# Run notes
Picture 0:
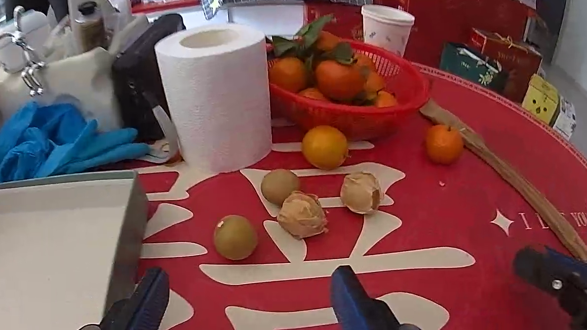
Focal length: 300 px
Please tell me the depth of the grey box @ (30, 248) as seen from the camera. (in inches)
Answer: 7.7 in
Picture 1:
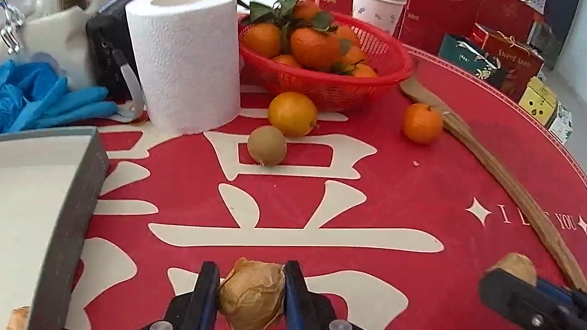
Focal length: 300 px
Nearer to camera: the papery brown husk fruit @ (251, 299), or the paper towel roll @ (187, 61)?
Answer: the papery brown husk fruit
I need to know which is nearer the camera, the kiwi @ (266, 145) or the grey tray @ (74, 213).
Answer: the grey tray
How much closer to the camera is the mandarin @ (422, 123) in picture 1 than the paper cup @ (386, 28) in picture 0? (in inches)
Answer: 3.6 in
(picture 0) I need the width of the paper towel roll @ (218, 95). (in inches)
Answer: 2.9 in
